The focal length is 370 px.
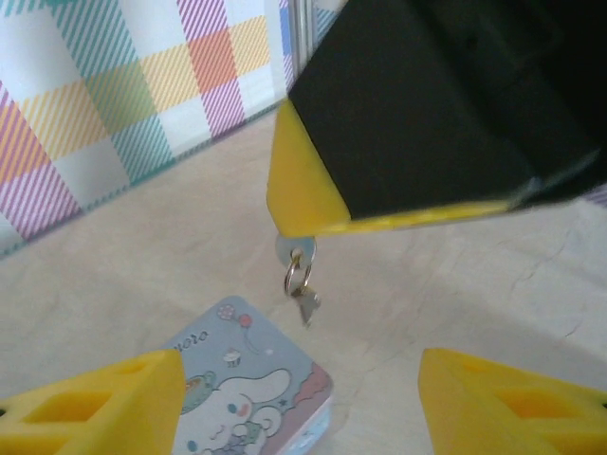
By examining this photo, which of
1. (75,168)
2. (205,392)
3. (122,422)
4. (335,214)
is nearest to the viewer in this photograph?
(122,422)

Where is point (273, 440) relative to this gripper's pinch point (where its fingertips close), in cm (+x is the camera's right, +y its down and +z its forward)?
(-1.7, 10.9, 15.8)

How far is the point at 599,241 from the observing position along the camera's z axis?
456 mm

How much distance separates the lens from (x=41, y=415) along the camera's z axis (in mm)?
64

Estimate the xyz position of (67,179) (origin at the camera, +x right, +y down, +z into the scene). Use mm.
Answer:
(-345, -74, 553)

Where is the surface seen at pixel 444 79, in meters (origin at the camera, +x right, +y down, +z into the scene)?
(0.028, -0.029, 0.071)

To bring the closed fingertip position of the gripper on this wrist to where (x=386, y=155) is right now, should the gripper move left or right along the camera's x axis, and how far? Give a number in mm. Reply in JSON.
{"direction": "right", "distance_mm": 18}

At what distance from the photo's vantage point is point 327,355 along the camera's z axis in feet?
1.220

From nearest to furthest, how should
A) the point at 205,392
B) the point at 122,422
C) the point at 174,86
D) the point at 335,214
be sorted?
the point at 122,422
the point at 335,214
the point at 205,392
the point at 174,86

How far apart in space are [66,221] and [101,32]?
282 mm

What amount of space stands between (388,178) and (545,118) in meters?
0.030

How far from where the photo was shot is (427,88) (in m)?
0.072

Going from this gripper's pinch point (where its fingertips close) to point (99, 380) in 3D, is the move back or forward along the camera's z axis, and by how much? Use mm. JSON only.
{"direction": "back", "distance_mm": 19}

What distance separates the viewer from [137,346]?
39.2 cm

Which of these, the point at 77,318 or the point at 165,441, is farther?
the point at 77,318

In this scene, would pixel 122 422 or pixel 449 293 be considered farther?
pixel 449 293

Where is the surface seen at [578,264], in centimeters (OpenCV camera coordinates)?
(32.9, 4.3, 43.3)

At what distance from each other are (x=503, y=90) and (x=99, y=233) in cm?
55.8

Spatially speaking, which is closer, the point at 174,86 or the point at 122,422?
the point at 122,422

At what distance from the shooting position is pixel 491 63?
7.1cm

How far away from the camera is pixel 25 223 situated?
0.533m

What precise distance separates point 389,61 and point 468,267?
0.415 m

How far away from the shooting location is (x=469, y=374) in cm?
7.4

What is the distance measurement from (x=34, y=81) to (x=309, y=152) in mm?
541

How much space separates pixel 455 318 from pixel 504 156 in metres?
0.368

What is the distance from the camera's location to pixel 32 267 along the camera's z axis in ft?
1.591

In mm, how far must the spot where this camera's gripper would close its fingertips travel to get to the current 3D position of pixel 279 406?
198
